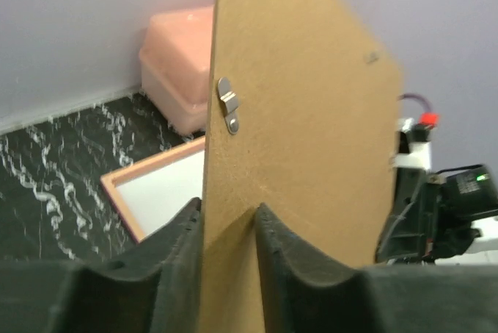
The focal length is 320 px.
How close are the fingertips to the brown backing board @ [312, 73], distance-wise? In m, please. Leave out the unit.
0.094
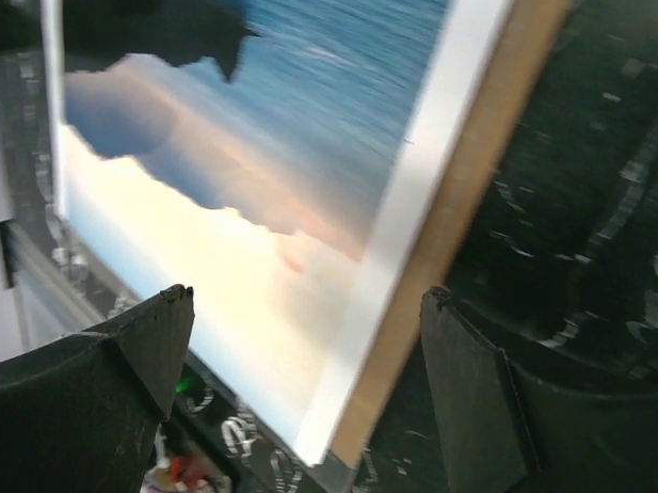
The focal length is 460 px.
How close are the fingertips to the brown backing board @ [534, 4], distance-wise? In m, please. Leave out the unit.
0.110
